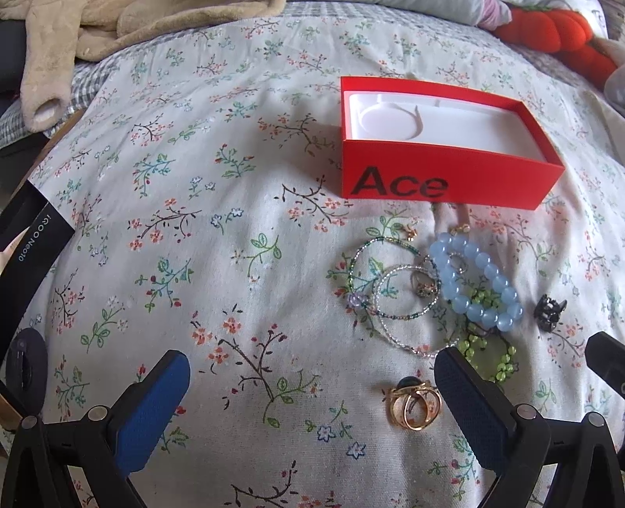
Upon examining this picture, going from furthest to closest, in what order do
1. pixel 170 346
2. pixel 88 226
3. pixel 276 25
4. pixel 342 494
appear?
1. pixel 276 25
2. pixel 88 226
3. pixel 170 346
4. pixel 342 494

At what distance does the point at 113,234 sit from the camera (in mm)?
196

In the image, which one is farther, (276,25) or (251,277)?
(276,25)

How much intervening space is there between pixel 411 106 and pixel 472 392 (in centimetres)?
22.6

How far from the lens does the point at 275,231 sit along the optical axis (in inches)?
7.71

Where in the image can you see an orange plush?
(554,31)

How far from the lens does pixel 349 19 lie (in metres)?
0.340

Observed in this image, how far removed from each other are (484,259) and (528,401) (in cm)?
10.4

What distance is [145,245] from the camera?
0.618 feet

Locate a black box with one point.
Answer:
(27, 242)

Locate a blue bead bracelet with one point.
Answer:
(474, 287)

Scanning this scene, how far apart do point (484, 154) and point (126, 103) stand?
0.493 m

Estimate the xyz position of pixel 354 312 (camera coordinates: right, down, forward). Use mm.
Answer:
(24, 29, 170)

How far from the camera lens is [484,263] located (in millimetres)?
179

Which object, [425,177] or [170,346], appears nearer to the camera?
[170,346]

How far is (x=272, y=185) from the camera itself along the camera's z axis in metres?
0.211

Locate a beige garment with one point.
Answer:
[97,35]

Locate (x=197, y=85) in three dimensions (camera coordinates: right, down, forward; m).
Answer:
(-0.163, -0.251, 0.324)

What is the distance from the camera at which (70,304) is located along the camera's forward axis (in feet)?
0.545

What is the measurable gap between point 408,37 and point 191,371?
1.694 ft

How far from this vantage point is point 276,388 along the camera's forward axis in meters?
0.145

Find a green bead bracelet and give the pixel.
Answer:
[488,351]
